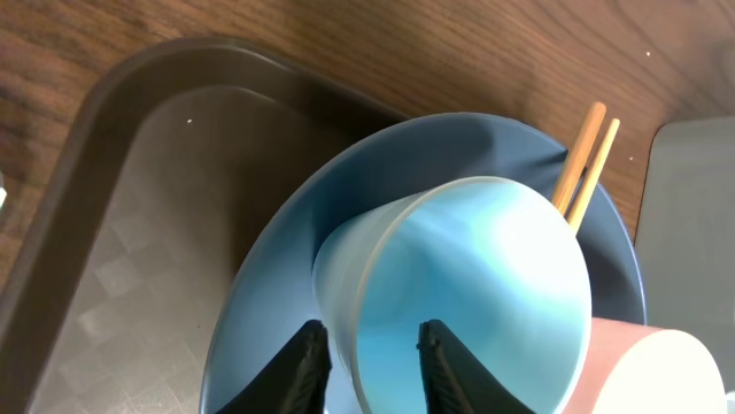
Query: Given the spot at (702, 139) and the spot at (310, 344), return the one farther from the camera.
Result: spot at (702, 139)
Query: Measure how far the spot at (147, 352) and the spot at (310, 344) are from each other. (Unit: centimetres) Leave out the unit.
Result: 10.1
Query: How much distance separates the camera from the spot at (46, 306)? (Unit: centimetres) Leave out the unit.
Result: 13.0
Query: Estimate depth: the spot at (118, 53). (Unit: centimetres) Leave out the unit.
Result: 14.0
